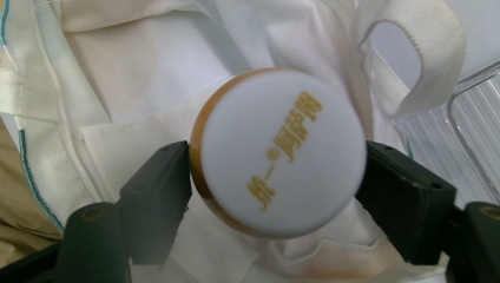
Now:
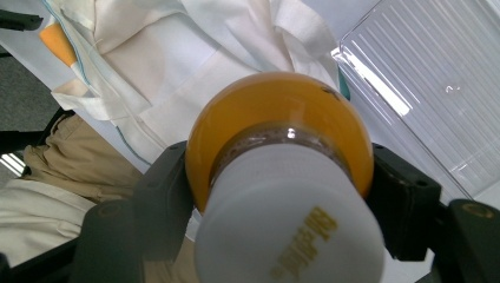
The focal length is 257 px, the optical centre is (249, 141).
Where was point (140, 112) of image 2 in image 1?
[86, 125]
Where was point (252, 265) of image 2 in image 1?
moved
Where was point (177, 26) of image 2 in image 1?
[188, 31]
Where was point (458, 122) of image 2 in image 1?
out of view
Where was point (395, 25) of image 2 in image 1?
[479, 111]
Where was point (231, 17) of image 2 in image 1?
[280, 21]
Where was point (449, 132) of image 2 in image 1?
out of view
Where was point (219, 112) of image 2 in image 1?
moved
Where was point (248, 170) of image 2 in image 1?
moved
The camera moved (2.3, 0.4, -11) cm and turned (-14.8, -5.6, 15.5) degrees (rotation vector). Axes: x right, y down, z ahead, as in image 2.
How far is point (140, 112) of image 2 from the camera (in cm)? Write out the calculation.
Same point in image 1: (86, 125)
Lens distortion: small
Corrected for the turn = (86, 125) rotated by (14.8, 5.6, -15.5) degrees = (108, 100)
Disparity in x = 108 - 140 = -32 px
Pixels from centre = 108 - 249 = -141 px
Depth = (focal length * move right - pixels from centre * move ahead) / disparity = (257 * 2.3 - (-141) * (-11)) / (-32) = (591.1 - 1551) / (-32) = -959.9 / (-32) = 30.0 cm
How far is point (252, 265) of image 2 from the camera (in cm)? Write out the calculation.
Same point in image 1: it moved, so can't triangulate
Depth ≈ 5.5 cm
